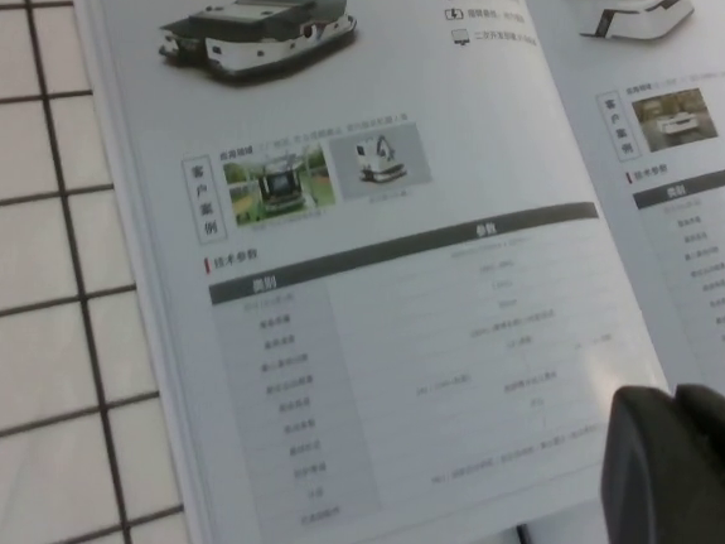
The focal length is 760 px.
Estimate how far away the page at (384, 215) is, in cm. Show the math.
Physical size ≈ 21.6 cm
Endpoints: (138, 270), (585, 171)
Size in pixels = √((585 - 138)² + (270 - 171)²) = 458 px
Distance = focal length × physical size / size in pixels = 760 × 21.6 / 458 = 35.8 cm
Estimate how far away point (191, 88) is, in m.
0.347
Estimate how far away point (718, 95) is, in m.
0.417
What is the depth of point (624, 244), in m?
0.375
